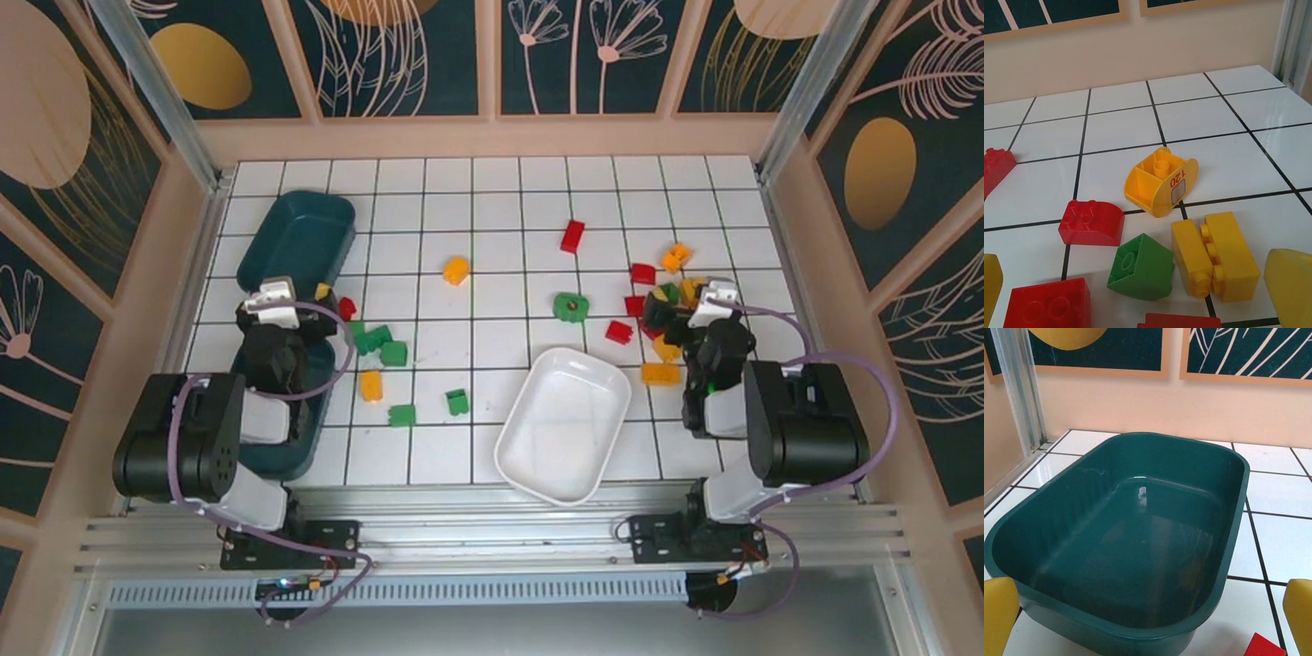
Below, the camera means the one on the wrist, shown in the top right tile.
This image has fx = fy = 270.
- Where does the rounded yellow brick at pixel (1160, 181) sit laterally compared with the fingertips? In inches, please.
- 1.0 in right.
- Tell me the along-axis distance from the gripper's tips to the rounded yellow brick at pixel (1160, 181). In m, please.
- 0.113 m.
